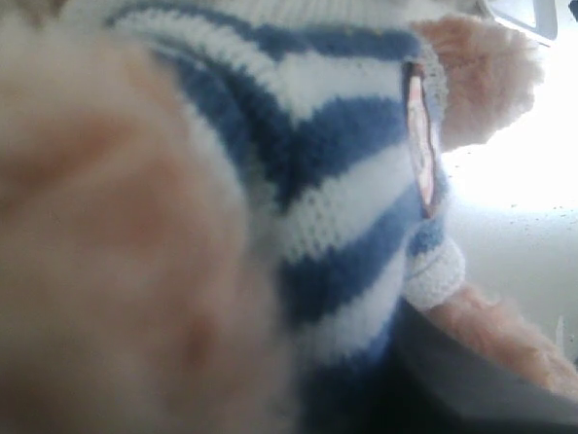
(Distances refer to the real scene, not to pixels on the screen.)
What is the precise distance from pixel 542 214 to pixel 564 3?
276 millimetres

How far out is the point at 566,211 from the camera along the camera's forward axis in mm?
483

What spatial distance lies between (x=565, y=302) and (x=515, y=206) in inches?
5.13

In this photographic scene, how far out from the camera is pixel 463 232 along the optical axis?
0.335 m

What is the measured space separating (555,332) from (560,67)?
0.278 metres

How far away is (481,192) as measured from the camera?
35.8 centimetres

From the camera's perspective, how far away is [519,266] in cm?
39.4

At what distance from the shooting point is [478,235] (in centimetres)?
35.0

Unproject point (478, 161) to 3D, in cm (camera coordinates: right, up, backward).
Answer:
(14.2, 4.2, -35.8)

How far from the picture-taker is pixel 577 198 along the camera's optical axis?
1.668 feet

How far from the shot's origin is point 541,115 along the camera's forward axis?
1.498 feet

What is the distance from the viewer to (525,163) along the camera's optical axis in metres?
0.420

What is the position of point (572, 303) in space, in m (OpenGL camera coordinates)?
(0.274, -0.083, -0.471)

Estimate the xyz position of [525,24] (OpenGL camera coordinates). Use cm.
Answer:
(22.4, 18.1, -44.5)

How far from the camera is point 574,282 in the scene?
481 mm

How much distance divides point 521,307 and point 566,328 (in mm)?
100
